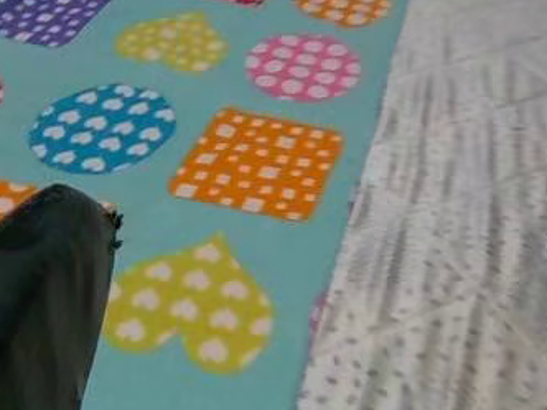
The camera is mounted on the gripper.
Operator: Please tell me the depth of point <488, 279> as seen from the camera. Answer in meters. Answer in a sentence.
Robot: The camera depth at point <488, 279> is 0.540m.
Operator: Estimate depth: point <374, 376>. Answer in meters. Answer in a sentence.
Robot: From where the picture was taken, point <374, 376> is about 0.471m away.
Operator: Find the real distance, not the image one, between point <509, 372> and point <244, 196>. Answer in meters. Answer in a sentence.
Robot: distance from point <509, 372> to point <244, 196> is roughly 0.257m
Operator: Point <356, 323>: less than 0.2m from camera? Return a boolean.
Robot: false
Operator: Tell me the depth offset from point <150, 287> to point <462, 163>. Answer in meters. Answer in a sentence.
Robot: Point <462, 163> sits deeper in the scene than point <150, 287>, by 0.128m.
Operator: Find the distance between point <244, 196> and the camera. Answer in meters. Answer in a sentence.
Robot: The depth of point <244, 196> is 0.591m.
